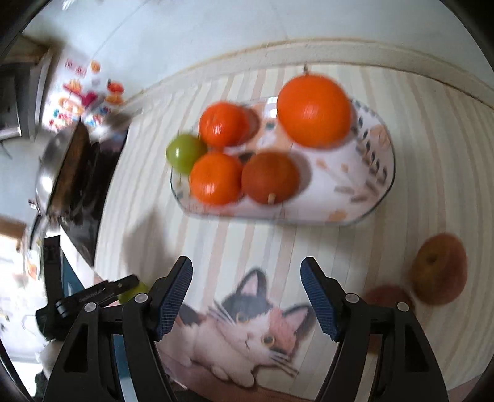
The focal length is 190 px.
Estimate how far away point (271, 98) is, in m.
0.22
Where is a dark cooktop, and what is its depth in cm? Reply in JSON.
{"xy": [83, 198], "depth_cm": 38.7}
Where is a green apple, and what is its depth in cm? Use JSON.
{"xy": [184, 152], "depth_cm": 21.7}
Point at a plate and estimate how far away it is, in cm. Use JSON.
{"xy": [370, 198], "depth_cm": 15.1}
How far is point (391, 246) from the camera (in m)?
0.15
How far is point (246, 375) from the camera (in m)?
0.17
